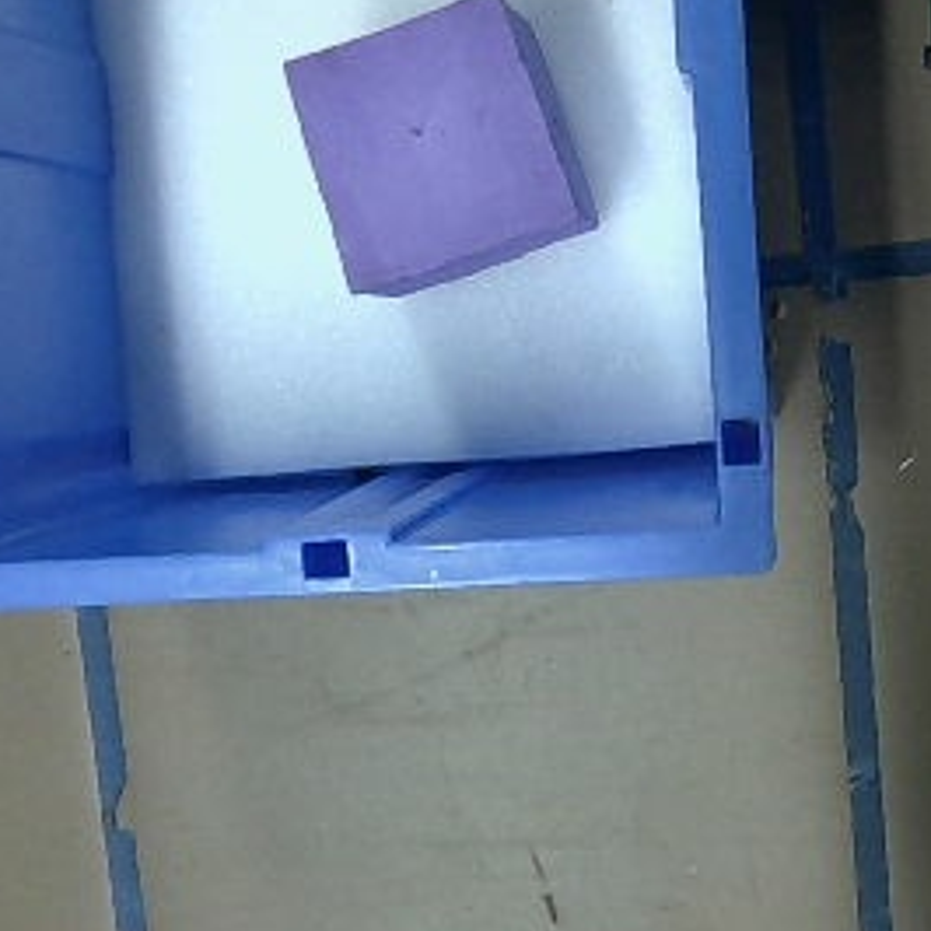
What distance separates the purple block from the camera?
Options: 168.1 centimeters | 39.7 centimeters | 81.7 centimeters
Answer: 39.7 centimeters
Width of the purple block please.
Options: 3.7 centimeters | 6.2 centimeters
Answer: 6.2 centimeters
